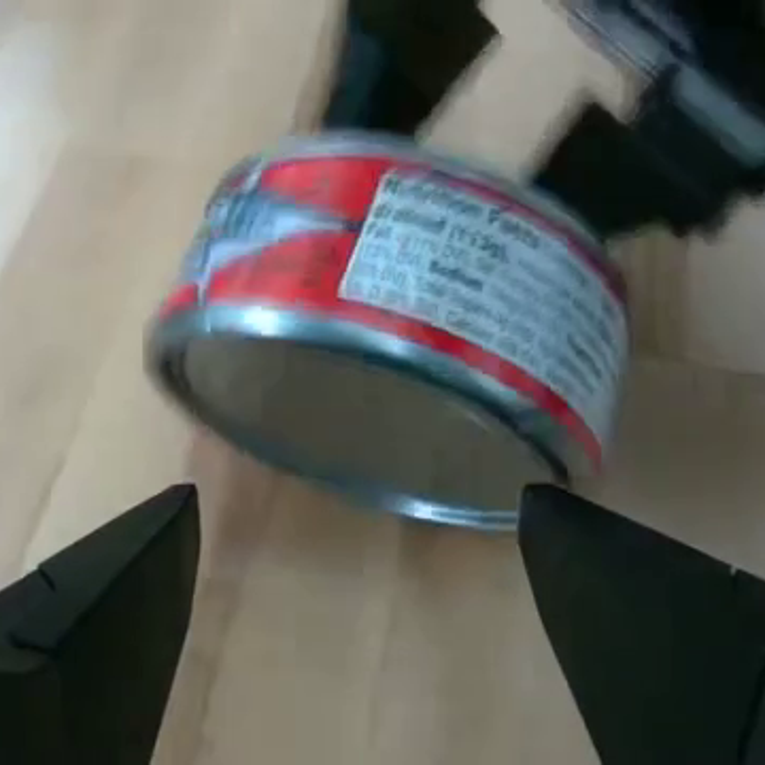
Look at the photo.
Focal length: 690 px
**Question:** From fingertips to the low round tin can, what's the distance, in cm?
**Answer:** 3.0

